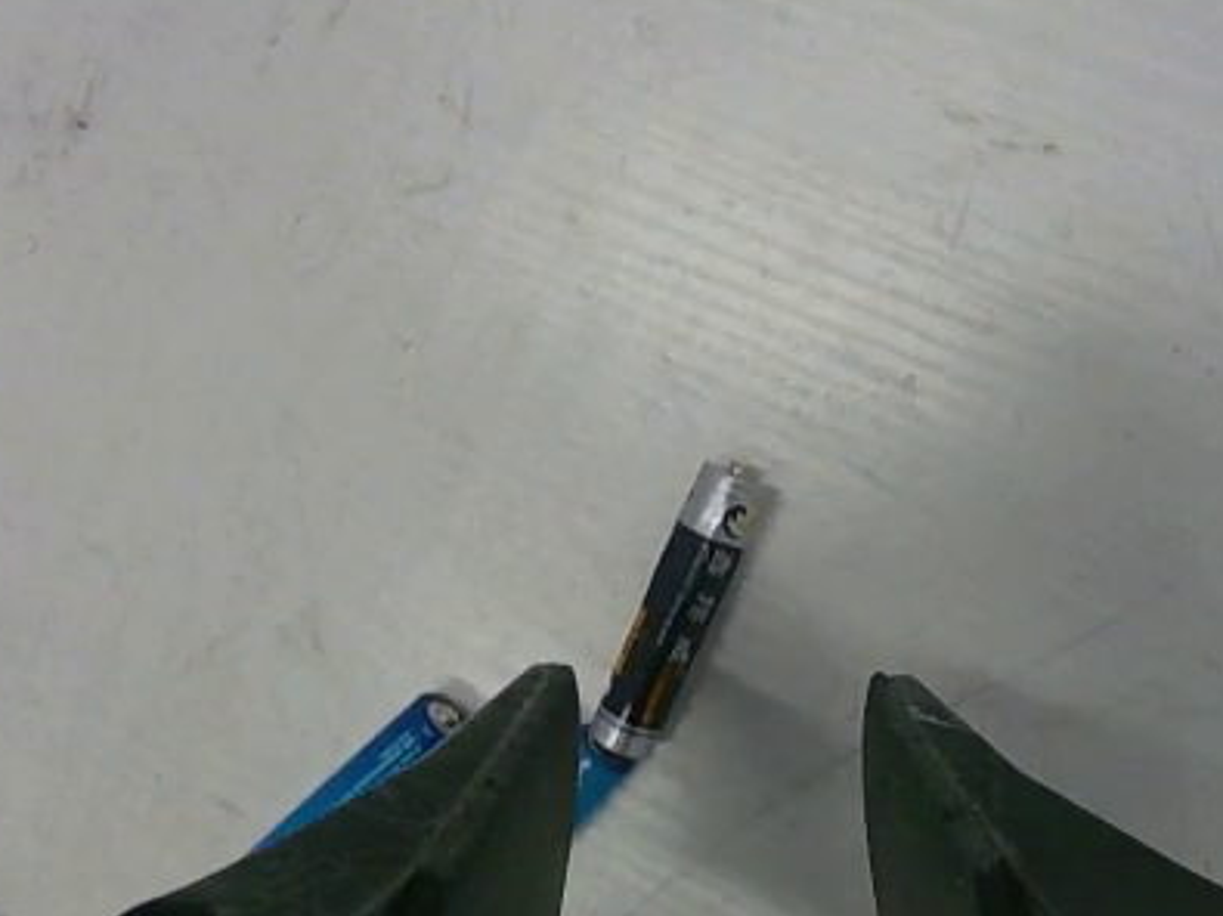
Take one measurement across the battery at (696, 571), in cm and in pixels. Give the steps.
Actual size: about 4.5 cm
Endpoints: (614, 756), (743, 465)
Size in the image = sqrt((743 - 614)^2 + (756 - 465)^2) = 318 px
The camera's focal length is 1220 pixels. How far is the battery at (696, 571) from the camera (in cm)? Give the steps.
Distance from the camera = focal length * actual size / size in the image = 1220 * 4.5 / 318 = 17.3 cm
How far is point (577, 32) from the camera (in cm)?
17.0
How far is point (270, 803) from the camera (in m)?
0.19
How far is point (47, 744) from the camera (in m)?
0.20
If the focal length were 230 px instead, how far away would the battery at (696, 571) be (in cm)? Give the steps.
Distance from the camera = focal length * actual size / size in the image = 230 * 4.5 / 318 = 3.3 cm
